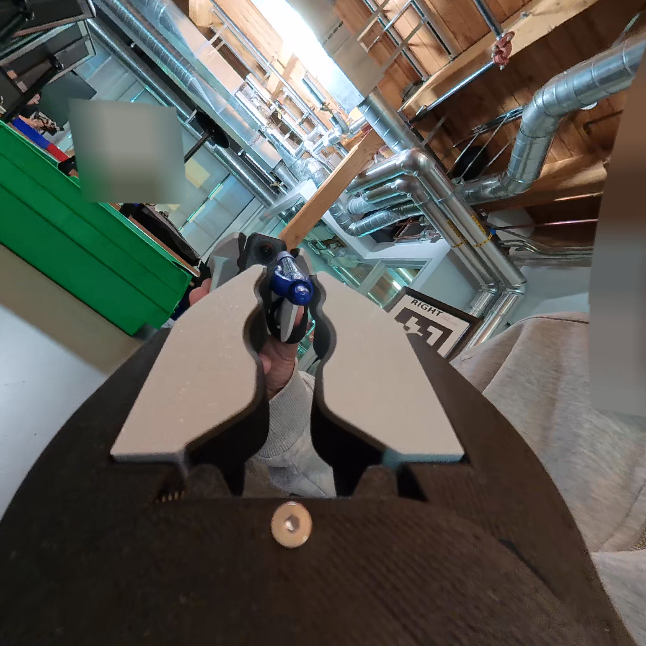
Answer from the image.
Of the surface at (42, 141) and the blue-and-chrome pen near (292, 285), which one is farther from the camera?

The surface at (42, 141) lies farther out.

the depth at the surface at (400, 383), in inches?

Its depth is about 3.2in.

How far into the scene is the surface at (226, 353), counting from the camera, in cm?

I'd estimate 8.5cm.

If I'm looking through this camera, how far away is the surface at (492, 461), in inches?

Approximately 2.6in.

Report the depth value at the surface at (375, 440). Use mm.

Approximately 69mm.

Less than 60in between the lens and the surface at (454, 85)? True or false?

False

